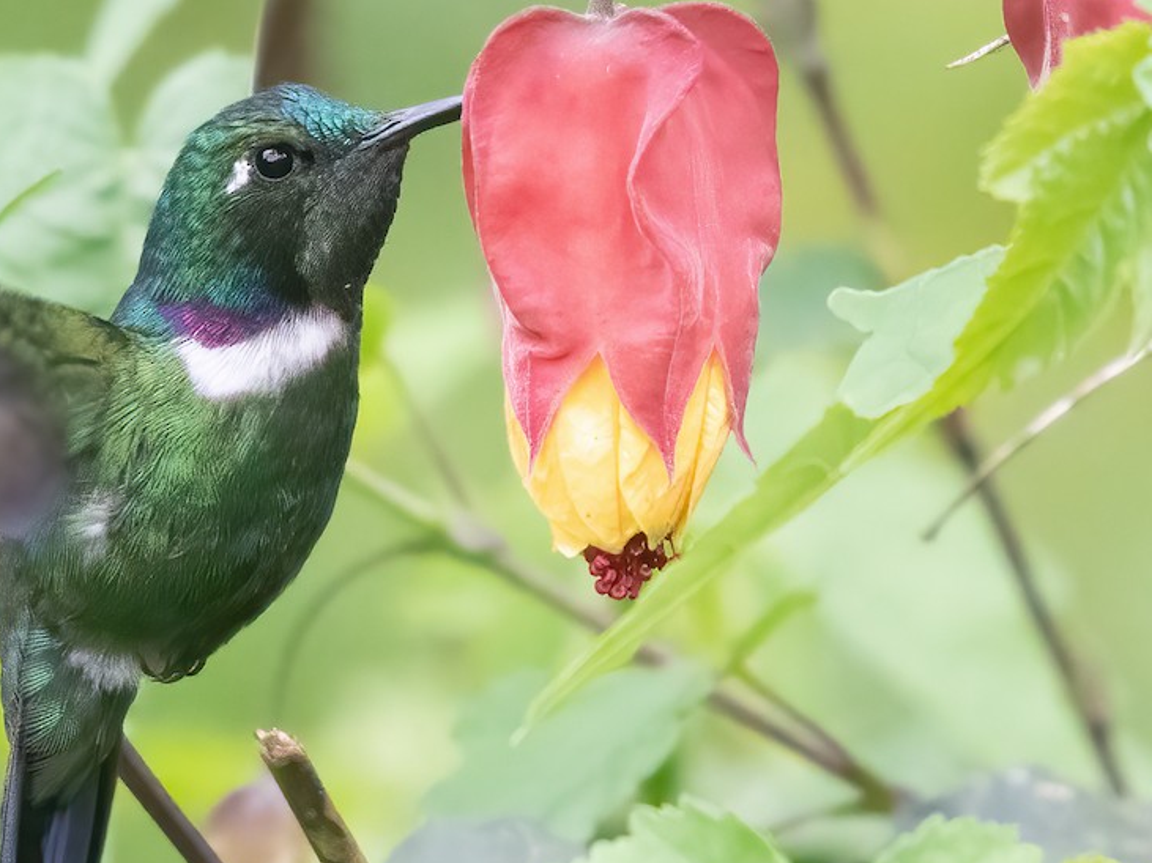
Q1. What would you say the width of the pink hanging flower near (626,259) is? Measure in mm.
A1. roughly 19 mm

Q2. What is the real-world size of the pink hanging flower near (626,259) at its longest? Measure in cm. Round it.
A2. Around 4 cm long.

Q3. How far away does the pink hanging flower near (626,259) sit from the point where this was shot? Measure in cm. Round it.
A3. It's roughly 23 cm from the lens.

